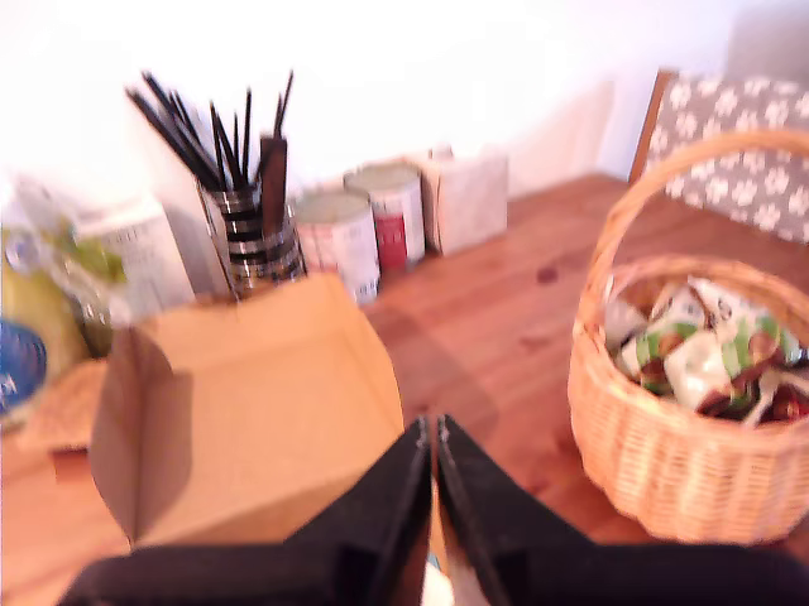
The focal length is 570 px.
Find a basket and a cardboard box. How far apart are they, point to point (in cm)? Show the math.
Basket: at (700, 479), depth ≈ 35.7 cm
Cardboard box: at (245, 413), depth ≈ 48.1 cm
Gap across the image ≈ 32.0 cm
Depth gap = 48.1 - 35.7 = 12.4 cm
Straight-line distance = sqrt(gap across the image^2 + depth gap^2) = sqrt(32.0^2 + 12.4^2) = 34.3 cm
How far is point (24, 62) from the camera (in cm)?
51.9
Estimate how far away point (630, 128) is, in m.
0.956
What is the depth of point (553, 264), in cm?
73.3
